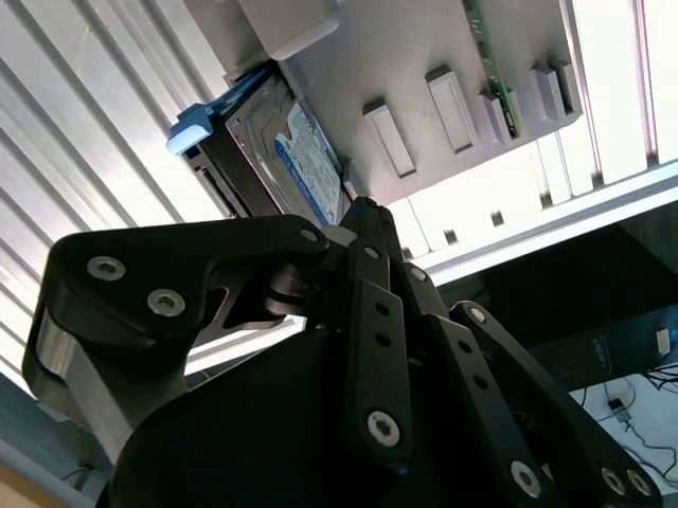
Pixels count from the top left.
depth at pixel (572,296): 1101 mm
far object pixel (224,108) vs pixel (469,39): Pixel (469,39)
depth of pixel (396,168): 310 mm
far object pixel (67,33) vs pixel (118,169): Pixel (118,169)
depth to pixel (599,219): 339 mm
